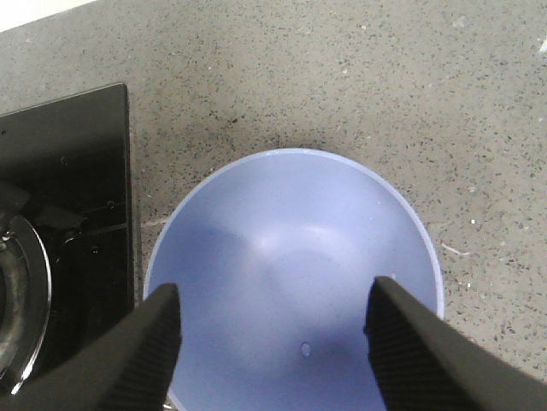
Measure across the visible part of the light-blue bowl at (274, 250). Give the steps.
Physical size ~ 15.1 cm
Edge pixels: (146, 279), (441, 279)
Size in the image = 441 - 146 = 295 px
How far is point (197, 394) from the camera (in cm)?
21.5
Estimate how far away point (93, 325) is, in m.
0.295
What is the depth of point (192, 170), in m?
0.327
